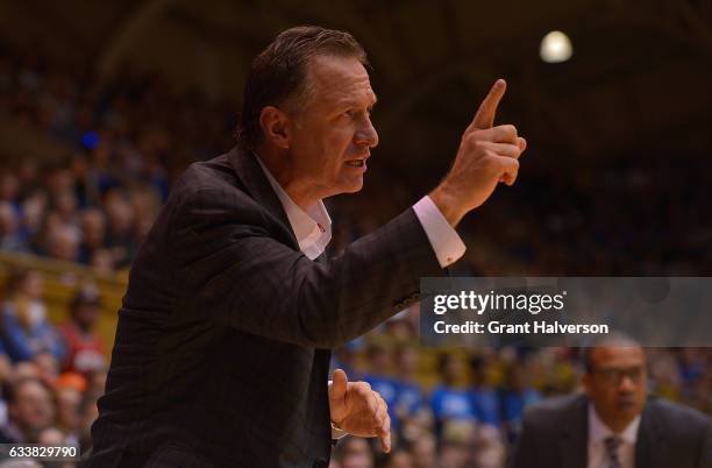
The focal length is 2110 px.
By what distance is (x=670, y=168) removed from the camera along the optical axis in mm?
22656

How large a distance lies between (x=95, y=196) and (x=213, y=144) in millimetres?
1134

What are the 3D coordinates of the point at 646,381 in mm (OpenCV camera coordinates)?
(671, 340, 4875)

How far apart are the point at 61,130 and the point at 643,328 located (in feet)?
38.2

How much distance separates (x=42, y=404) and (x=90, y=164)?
6023 mm

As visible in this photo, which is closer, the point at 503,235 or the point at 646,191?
the point at 503,235

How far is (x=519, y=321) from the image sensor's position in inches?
167

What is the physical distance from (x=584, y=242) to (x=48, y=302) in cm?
285

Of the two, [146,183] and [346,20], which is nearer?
[146,183]

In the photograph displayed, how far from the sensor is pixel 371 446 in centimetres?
720

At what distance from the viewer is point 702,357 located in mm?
4613

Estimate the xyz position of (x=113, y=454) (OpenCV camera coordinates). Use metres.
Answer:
(-0.31, 0.28, 2.69)

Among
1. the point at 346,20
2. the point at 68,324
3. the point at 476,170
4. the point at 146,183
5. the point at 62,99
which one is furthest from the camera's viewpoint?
the point at 346,20

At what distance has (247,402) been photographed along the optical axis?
2615 millimetres

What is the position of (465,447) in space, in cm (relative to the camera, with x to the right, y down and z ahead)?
(33, 64, 627)

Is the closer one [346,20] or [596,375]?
[596,375]

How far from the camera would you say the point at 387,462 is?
278 inches

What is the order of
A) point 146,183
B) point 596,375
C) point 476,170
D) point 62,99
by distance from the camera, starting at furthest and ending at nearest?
point 62,99 > point 146,183 > point 596,375 > point 476,170

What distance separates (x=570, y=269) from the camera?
7531 mm

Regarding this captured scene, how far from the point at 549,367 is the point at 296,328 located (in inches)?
110

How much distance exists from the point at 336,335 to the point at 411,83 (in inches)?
744

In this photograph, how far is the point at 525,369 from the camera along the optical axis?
5305mm

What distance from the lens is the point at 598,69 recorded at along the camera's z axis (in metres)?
19.0
